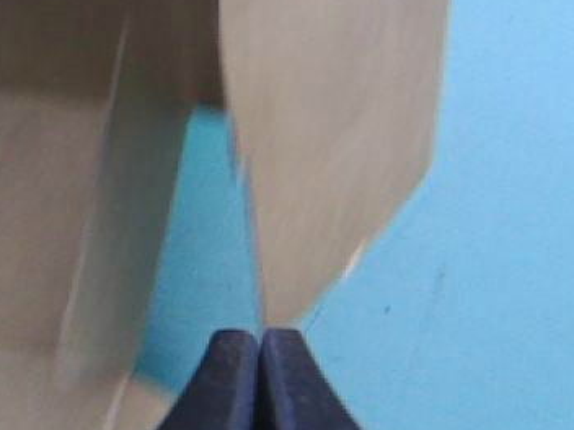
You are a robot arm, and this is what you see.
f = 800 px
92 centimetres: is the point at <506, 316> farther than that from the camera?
No

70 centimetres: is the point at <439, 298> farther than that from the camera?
No

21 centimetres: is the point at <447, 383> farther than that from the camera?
Yes

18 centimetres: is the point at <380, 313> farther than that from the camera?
Yes

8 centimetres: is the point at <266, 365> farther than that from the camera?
Yes

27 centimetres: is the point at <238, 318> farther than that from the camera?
Yes

